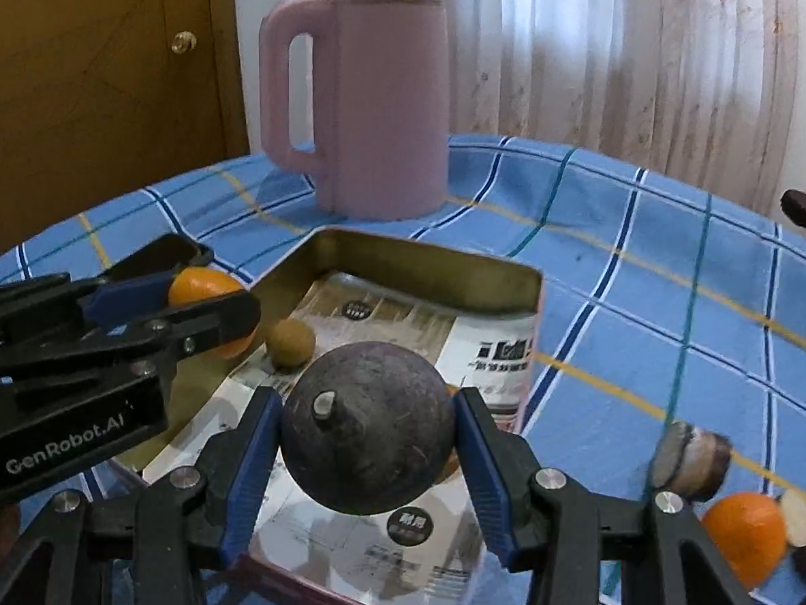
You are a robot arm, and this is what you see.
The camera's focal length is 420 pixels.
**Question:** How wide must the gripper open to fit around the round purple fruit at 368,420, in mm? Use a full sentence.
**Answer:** To grasp the round purple fruit at 368,420, the gripper must open about 45 millimetres.

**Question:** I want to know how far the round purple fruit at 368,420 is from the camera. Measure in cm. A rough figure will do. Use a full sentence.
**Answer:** Relative to the camera, the round purple fruit at 368,420 sits at a depth of 9 centimetres.

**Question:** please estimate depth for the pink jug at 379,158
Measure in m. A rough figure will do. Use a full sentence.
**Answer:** The depth of the pink jug at 379,158 is 0.36 metres.

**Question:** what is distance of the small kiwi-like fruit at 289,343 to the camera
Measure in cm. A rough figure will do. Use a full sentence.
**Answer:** The depth of the small kiwi-like fruit at 289,343 is 22 centimetres.

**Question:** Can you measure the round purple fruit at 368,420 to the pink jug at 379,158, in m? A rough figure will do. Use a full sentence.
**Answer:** From the round purple fruit at 368,420 to the pink jug at 379,158 it is 0.30 metres.

